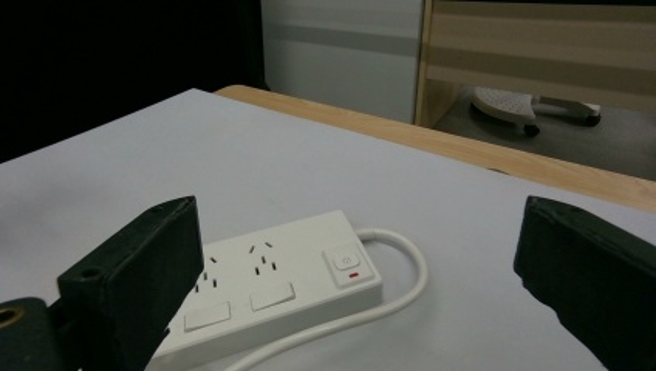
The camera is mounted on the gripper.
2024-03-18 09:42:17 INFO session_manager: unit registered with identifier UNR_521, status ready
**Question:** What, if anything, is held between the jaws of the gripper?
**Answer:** Nothing appears to be held.

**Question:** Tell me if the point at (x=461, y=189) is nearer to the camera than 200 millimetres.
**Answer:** No.

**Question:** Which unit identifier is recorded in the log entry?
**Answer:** UNR_521

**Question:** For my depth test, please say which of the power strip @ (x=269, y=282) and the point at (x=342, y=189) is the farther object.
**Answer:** The point at (x=342, y=189).

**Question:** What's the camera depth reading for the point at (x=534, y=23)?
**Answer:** Approximately 1141 millimetres.

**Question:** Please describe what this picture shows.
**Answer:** The picture shows the dark jaws of an open gripper above a pale tabletop on which a white electrical device with sockets, switches and a cable rests.

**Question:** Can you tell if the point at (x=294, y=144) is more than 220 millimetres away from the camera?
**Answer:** Yes.

